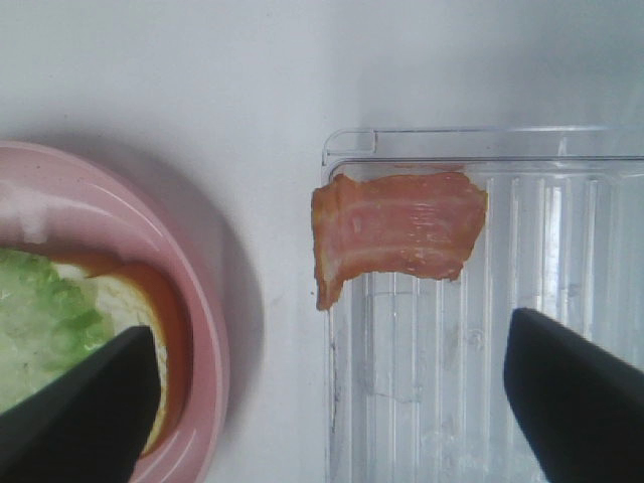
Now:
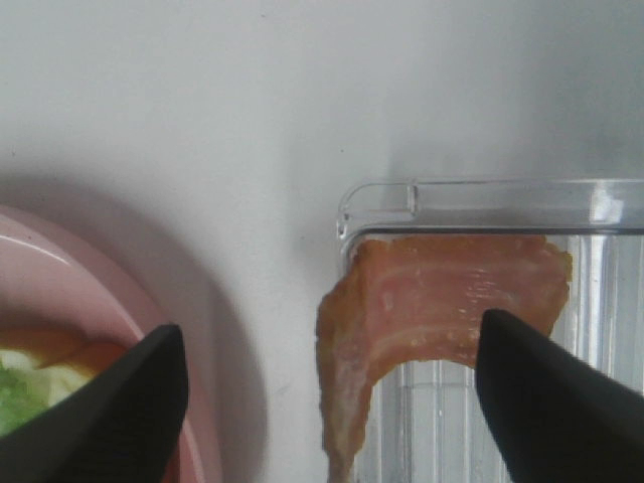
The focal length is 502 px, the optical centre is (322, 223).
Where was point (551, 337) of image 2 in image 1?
[473, 252]
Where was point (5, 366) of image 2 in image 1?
[61, 277]
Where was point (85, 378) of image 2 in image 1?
[124, 285]
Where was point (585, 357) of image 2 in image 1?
[498, 268]
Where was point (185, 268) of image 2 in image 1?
[201, 206]
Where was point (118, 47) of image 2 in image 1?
[152, 33]
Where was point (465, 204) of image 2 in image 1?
[414, 158]
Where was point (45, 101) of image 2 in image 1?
[91, 73]
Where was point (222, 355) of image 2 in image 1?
[229, 275]
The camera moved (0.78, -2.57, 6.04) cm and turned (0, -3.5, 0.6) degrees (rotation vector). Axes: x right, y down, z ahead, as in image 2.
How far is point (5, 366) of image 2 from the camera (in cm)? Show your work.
Same point in image 1: (61, 277)
Lens distortion: small
Without the rotation = (61, 277) rotated by (0, 3.5, -0.6) degrees = (99, 278)
Disparity in x = 99 - 5 = 94 px
Pixels from centre = 99 - 322 = -223 px
Depth = (focal length * move right - pixels from centre * move ahead) / disparity = (502 * 0.78 - (-223) * 6.04) / 94 = (391.56 - (-1346.92)) / 94 = 1738.48 / 94 = 18.5 cm
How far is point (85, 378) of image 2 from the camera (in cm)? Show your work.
Same point in image 1: (124, 285)
Lens distortion: small
Without the rotation = (124, 285) rotated by (0, 3.5, -0.6) degrees = (159, 286)
Disparity in y = 286 - 378 = -92 px
Pixels from centre = 286 - 223 = 63 px
Depth = (focal length * move down - pixels from centre * move ahead) / disparity = (502 * (-2.57) - 63 * 6.04) / (-92) = (-1290.14 - 380.52) / (-92) = -1670.66 / (-92) = 18.2 cm
